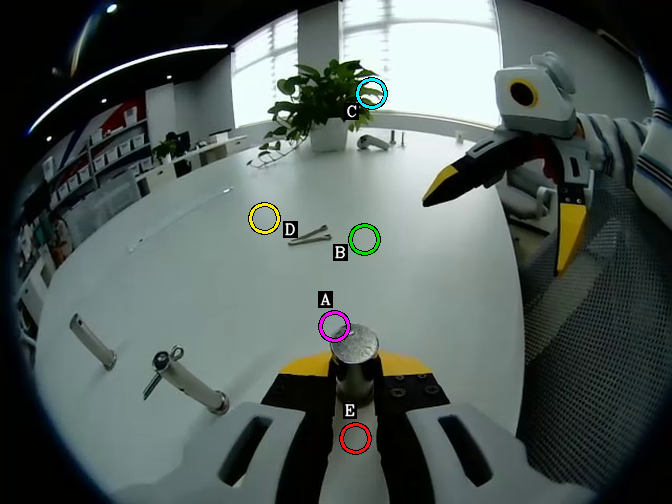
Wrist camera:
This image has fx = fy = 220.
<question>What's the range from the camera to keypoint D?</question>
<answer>31.9 cm.</answer>
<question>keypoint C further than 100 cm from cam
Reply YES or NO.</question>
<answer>NO.</answer>
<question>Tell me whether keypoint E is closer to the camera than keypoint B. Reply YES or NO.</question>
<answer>YES.</answer>
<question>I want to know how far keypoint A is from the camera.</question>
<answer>16.6 cm.</answer>
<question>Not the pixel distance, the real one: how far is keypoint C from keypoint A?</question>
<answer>72.4 cm.</answer>
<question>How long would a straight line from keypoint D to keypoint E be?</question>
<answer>30.7 cm.</answer>
